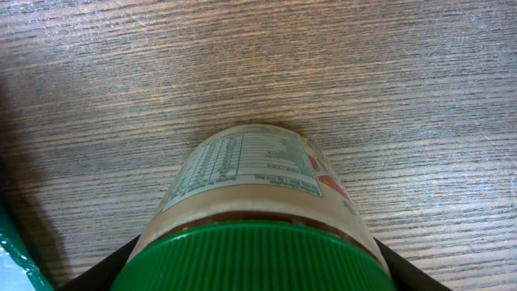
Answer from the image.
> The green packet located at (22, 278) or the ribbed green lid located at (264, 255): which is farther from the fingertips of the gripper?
the green packet
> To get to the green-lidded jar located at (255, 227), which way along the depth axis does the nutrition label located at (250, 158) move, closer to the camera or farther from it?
closer
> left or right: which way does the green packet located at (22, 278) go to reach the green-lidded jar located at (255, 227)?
right
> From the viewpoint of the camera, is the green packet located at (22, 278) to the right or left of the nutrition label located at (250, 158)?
left
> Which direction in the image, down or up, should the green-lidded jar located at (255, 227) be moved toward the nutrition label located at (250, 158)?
up
